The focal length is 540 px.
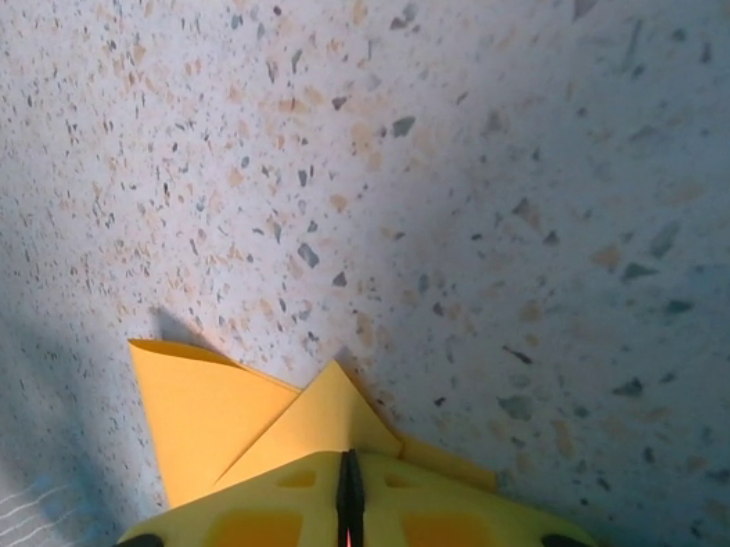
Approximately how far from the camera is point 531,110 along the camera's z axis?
0.06 metres

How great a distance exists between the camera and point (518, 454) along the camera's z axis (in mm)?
72

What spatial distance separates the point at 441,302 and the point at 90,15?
0.348ft

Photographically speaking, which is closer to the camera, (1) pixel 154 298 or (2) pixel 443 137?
(2) pixel 443 137

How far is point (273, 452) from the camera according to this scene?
0.11 meters

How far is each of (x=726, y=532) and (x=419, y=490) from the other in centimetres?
3.5

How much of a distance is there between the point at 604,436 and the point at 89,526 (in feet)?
0.77

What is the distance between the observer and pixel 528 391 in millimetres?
69

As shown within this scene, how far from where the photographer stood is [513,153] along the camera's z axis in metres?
0.06

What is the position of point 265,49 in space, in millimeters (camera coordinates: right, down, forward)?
(-16, -36, 85)

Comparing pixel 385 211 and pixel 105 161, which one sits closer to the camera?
pixel 385 211

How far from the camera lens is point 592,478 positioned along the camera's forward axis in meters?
0.07

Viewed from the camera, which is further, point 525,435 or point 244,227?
point 244,227

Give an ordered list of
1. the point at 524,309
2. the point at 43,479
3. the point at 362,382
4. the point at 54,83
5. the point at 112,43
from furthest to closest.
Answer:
the point at 43,479, the point at 54,83, the point at 112,43, the point at 362,382, the point at 524,309

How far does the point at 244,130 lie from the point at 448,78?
0.136ft

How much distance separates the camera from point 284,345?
3.97 inches

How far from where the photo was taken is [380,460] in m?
0.08

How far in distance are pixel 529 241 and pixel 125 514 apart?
186mm

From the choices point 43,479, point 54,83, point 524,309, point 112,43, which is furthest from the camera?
point 43,479

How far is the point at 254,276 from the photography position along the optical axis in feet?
0.34

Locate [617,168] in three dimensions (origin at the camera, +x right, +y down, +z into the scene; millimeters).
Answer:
(26, -11, 56)

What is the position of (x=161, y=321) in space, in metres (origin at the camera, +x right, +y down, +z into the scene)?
(-0.051, 0.012, 0.133)
